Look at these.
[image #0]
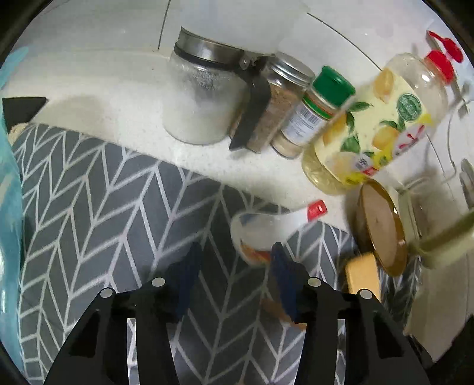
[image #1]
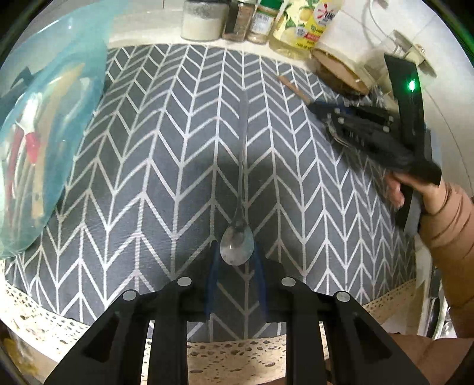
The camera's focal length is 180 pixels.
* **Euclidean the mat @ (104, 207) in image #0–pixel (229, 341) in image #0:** 13.4 centimetres
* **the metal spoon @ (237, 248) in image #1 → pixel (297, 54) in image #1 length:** 35.5 centimetres
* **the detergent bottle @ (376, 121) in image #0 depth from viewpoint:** 11.4 centimetres
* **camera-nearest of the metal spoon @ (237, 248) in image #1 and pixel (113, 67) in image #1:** the metal spoon @ (237, 248) in image #1
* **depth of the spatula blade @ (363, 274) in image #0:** 13.2 centimetres
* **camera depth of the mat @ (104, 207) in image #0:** 10.9 centimetres
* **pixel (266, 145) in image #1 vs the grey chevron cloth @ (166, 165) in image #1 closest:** the grey chevron cloth @ (166, 165) in image #1
